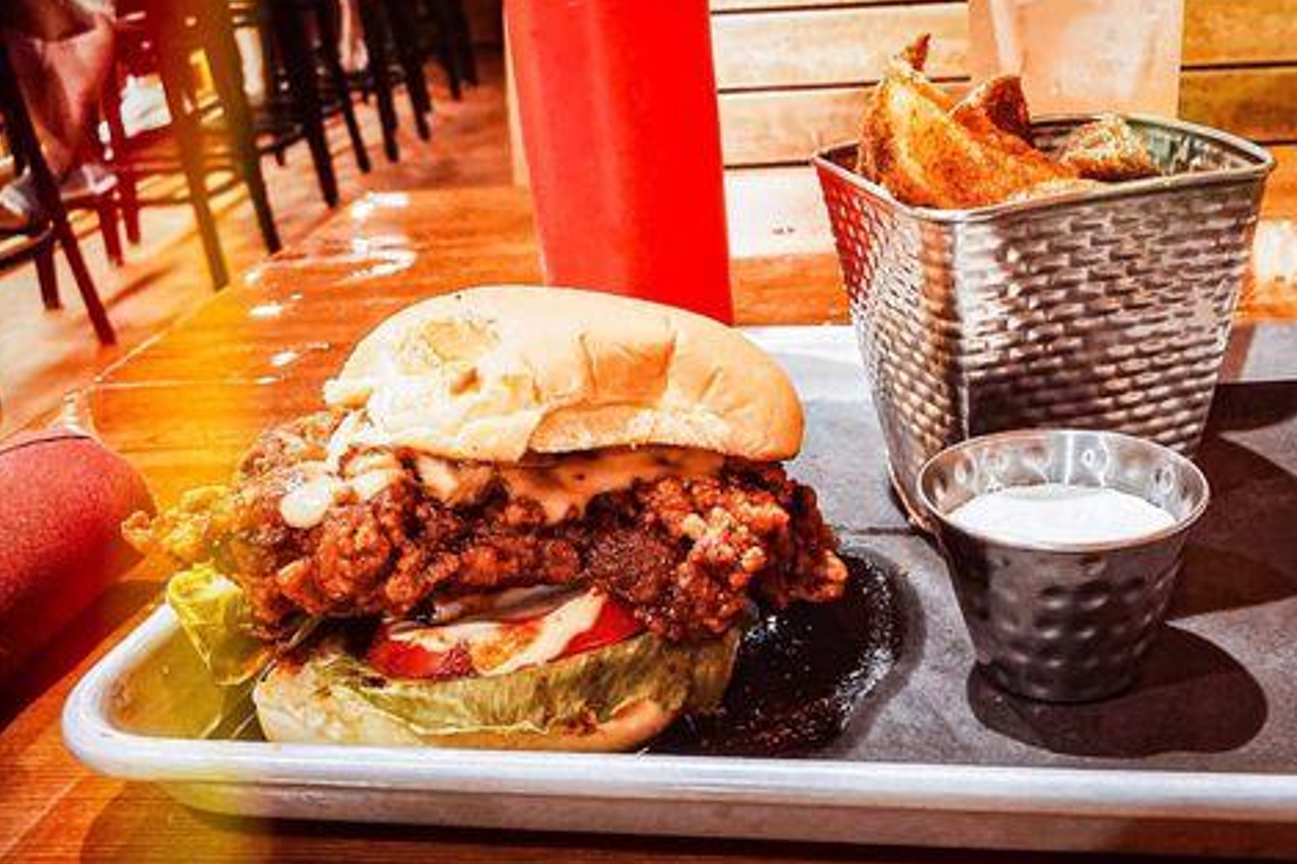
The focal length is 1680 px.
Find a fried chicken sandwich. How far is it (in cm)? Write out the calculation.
Location: (503, 531)
Edges: (177, 608), (796, 448)
Span in the image = sqrt((796 - 177)**2 + (608 - 448)**2) = 639 px
Physical span ~ 14.2 cm
Distance from the camera = focal length * physical span / span in the image = 1680 * 14.2 / 639 = 37.3 cm
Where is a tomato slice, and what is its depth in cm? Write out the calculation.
Location: (464, 658)
Edges: (368, 663), (638, 625)
Span in the image = sqrt((638 - 368)**2 + (663 - 625)**2) = 273 px
Physical span ~ 6.0 cm
Distance from the camera = focal length * physical span / span in the image = 1680 * 6.0 / 273 = 36.9 cm
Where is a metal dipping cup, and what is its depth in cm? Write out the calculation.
Location: (1063, 583)
Edges: (1055, 432), (1072, 702)
Span in the image = sqrt((1072 - 1055)**2 + (702 - 432)**2) = 271 px
Physical span ~ 5.8 cm
Distance from the camera = focal length * physical span / span in the image = 1680 * 5.8 / 271 = 36.0 cm
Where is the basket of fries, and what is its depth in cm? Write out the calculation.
Location: (1036, 263)
Edges: (837, 236), (1234, 291)
Span in the image = sqrt((1234 - 837)**2 + (291 - 236)**2) = 401 px
Physical span ~ 9.9 cm
Distance from the camera = focal length * physical span / span in the image = 1680 * 9.9 / 401 = 41.5 cm
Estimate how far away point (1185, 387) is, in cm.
42.9
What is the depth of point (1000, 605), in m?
0.36
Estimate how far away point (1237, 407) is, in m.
0.50
